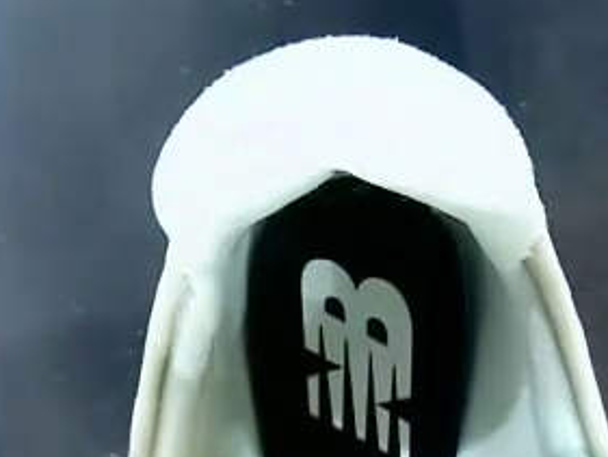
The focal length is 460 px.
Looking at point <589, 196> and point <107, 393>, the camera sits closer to point <589, 196>.
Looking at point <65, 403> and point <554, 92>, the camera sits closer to point <554, 92>.
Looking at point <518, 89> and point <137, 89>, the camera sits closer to point <518, 89>.
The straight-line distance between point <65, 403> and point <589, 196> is 0.245 m.
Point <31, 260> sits 0.196 m from the camera.
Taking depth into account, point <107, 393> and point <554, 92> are 0.226 m apart.
